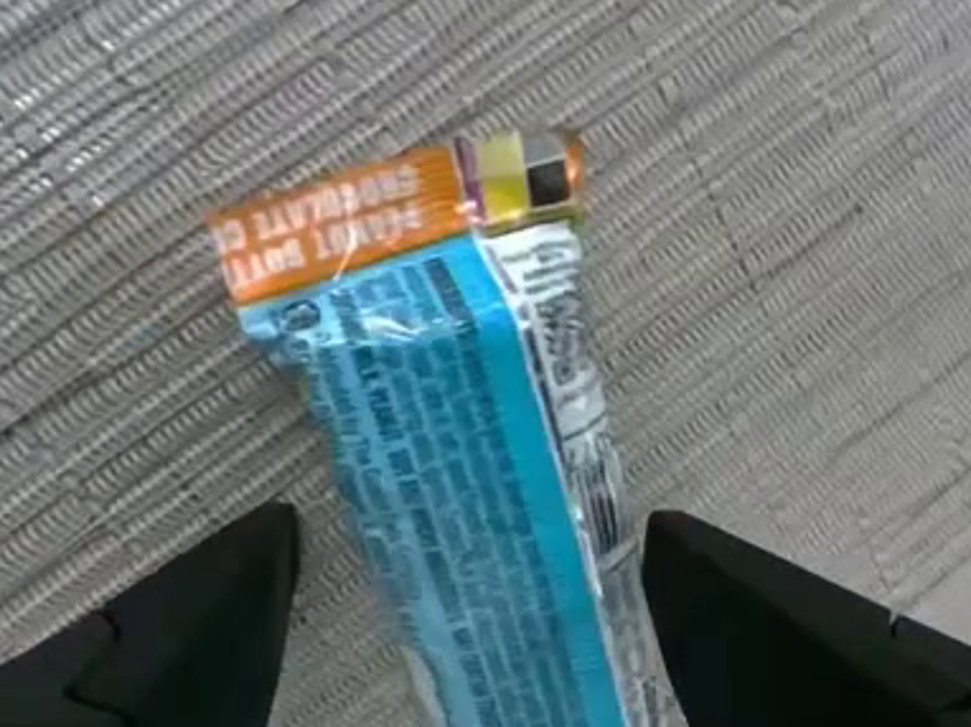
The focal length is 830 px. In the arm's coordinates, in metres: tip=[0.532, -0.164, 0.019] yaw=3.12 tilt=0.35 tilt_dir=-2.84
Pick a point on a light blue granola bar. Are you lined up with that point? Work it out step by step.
Light blue granola bar: at (453, 453)
Where the gripper would land: (484, 553)
Error right in the picture ~ -0.010 m
Error up in the picture ~ 0.019 m
Picture right, in the arm's axes = (cos(yaw), sin(yaw)) = (cos(3.12), sin(3.12)) = (-1.000, 0.022)
Picture up, in the arm's axes = (-sin(yaw), cos(yaw)) = (-0.022, -1.000)
Move = error right * picture right + error up * picture up = -0.010 * (-1.000, 0.022) + 0.019 * (-0.022, -1.000) = (0.010, -0.019) m
New position = tip + move = (0.532, -0.164) + (0.010, -0.019) = (0.542, -0.183) m
Length of the move = sqrt(0.010**2 + (-0.019)**2) = 0.021 m
Lined up (within 0.02 m)? 0.021 >= 0.02, so no
